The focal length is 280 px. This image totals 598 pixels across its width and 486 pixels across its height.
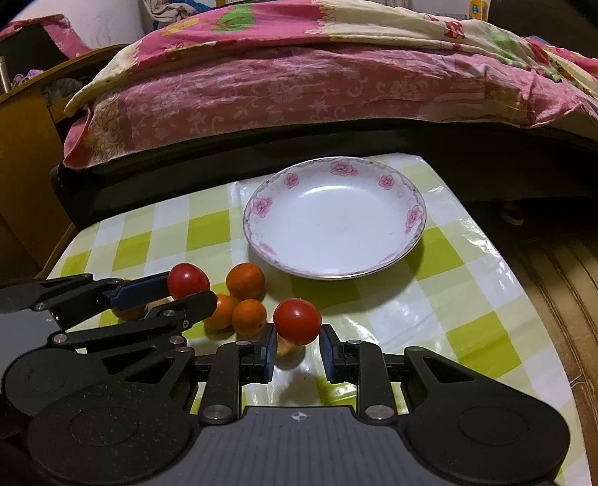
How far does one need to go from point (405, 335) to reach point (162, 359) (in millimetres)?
185

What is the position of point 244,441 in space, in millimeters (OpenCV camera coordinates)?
(-11, 36, 47)

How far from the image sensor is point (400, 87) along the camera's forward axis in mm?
301

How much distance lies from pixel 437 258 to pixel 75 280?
0.30m

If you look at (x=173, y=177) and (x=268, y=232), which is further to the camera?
(x=173, y=177)

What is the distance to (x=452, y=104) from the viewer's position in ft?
1.02

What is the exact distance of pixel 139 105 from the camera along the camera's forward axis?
0.964ft

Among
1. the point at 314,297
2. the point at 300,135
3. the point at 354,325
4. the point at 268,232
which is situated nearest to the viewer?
the point at 354,325

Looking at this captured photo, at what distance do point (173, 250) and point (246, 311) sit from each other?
152 mm

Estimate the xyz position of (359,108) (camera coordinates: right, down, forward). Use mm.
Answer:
(80, -208, 324)

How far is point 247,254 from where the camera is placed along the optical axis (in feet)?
0.95

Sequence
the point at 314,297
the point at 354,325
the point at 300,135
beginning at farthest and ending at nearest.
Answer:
1. the point at 300,135
2. the point at 314,297
3. the point at 354,325

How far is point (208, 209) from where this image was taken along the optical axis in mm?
341

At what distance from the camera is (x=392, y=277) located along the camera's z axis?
0.24m

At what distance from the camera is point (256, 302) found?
0.721 ft

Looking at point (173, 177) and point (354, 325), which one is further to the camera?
point (173, 177)

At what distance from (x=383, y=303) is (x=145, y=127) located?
1.229ft

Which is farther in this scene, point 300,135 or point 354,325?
point 300,135

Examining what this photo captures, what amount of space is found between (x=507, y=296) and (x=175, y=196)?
0.44 metres

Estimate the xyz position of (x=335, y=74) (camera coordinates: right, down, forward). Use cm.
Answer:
(4.6, -24.2, 29.3)

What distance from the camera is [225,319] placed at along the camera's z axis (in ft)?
0.73

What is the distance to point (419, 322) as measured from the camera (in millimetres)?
212

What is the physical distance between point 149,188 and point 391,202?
0.34m
